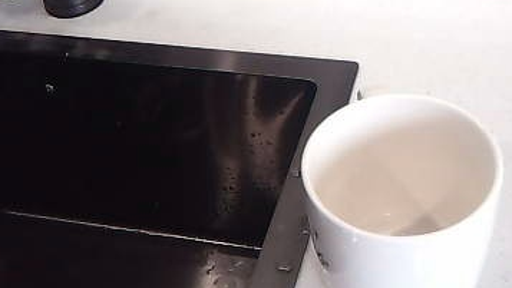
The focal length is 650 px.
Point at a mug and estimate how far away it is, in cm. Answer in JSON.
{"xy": [402, 172], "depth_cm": 33.6}
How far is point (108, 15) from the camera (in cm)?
53.3
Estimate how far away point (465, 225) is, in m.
0.254
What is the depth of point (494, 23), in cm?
48.9
